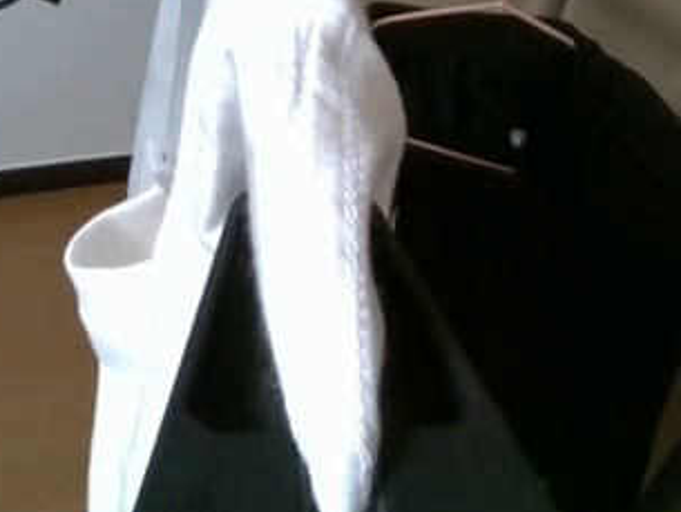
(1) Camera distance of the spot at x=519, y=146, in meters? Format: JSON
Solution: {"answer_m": 0.649}
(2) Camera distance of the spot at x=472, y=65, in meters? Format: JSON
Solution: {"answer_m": 0.619}
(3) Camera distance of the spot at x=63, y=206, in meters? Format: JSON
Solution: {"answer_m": 1.886}
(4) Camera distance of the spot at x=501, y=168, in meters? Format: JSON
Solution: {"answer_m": 0.663}
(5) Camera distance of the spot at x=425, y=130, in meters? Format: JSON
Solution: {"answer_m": 0.656}
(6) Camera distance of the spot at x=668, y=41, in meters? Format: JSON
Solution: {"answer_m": 0.668}
